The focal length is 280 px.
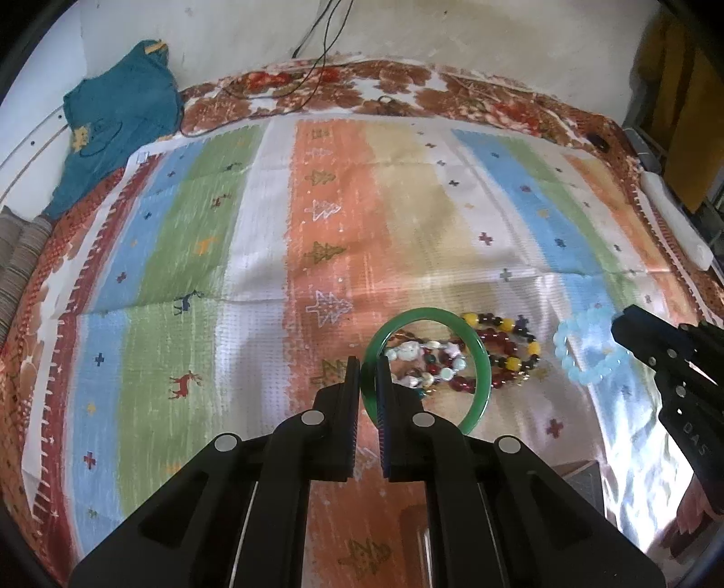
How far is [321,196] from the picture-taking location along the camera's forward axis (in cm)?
33.1

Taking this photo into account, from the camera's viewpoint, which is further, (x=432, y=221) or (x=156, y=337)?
(x=432, y=221)

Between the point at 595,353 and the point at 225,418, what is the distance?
0.388 m

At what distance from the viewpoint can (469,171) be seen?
15.55 inches

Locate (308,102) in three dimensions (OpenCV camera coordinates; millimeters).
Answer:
(-132, -445, 507)

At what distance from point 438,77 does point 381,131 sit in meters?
0.385

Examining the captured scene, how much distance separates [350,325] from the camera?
24.7cm

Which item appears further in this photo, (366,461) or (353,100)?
(353,100)

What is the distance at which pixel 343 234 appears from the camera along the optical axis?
0.300 metres

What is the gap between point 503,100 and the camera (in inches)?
22.90

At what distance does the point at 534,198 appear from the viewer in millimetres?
380

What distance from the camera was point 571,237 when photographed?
13.38 inches

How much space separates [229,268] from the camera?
0.263m

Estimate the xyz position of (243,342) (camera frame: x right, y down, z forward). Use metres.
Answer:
(-0.109, 0.038, 0.225)

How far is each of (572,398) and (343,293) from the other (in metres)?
0.257

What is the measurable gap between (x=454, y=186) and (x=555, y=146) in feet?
1.650

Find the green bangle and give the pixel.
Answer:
[479,361]

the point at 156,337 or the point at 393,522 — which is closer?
the point at 393,522
